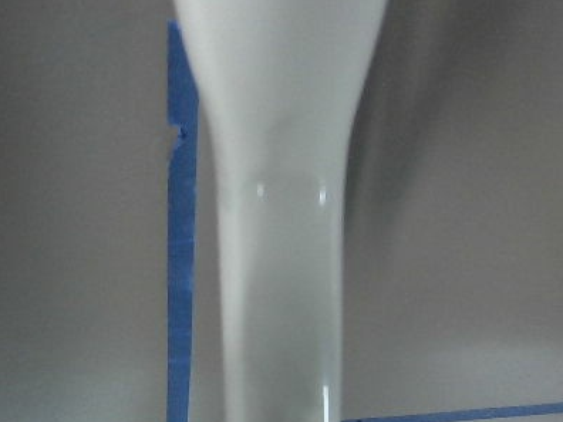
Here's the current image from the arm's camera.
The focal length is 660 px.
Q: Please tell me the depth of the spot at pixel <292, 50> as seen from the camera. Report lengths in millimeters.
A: 104 mm
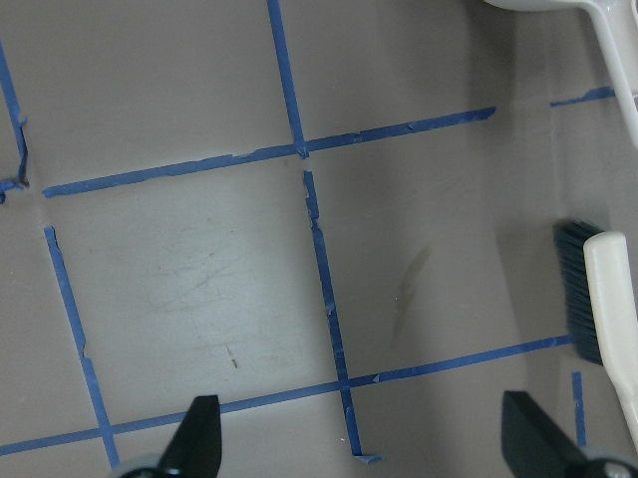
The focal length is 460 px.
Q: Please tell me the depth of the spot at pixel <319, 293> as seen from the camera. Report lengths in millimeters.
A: 447 mm
